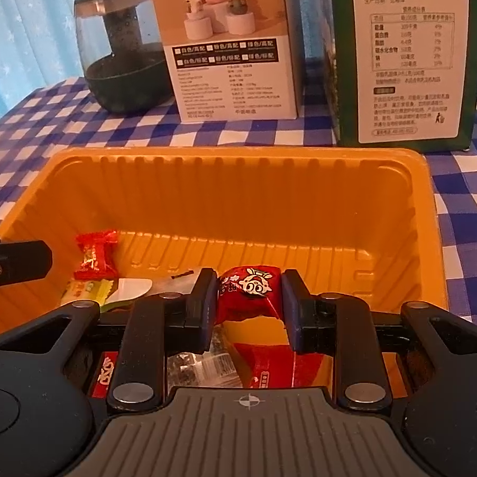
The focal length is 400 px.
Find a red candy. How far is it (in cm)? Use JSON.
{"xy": [248, 292], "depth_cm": 13.4}
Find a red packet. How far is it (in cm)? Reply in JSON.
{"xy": [98, 265], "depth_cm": 26.2}
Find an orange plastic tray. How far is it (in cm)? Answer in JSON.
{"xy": [348, 218], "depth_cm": 24.8}
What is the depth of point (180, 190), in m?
0.270
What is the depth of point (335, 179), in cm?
23.7
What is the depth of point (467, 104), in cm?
29.7
